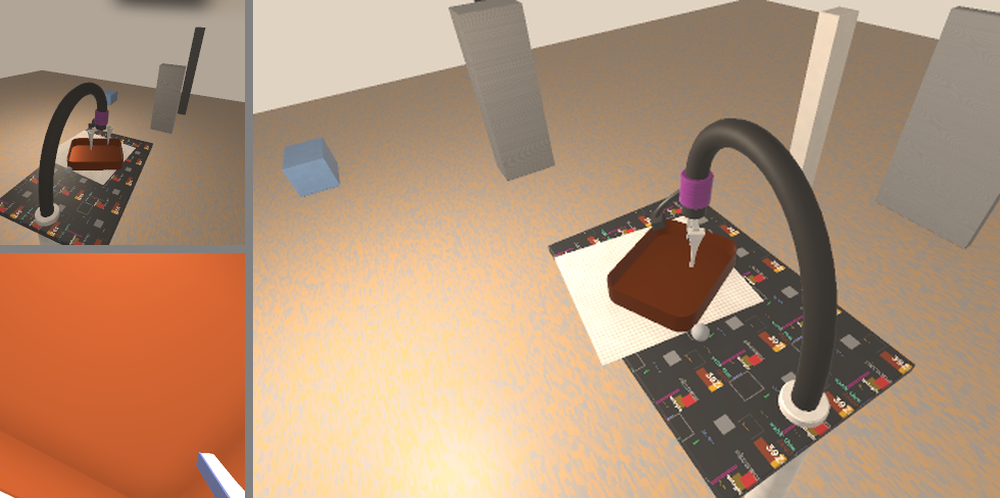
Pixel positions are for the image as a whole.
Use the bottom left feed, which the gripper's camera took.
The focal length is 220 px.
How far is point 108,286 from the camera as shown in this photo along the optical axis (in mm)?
163

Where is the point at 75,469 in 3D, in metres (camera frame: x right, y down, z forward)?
(-0.046, 0.092, 0.210)

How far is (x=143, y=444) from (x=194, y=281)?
0.142 meters

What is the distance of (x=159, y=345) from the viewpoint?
18.0cm

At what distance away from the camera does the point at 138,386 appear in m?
0.189

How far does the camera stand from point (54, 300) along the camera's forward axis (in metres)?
0.162

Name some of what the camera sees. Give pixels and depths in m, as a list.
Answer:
- bin [100, 368]: 0.181 m

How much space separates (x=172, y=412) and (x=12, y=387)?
0.465ft

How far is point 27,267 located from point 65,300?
3.5cm

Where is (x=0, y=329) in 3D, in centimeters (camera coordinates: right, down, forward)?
(-9.7, -3.7, 16.4)

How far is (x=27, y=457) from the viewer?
7.34 inches

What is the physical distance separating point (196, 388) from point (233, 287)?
81 mm

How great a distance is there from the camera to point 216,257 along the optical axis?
164 mm

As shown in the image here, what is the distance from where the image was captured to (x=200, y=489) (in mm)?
216

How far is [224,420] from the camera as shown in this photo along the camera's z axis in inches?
8.12
